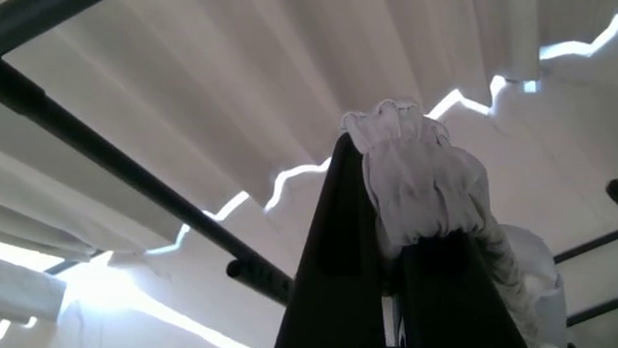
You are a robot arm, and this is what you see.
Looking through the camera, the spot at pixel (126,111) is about 1.18 meters away.
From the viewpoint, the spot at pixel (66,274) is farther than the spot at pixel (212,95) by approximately 0.55 meters.
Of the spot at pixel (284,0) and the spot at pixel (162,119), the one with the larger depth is the spot at pixel (162,119).
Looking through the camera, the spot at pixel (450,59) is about 1.27 meters away.
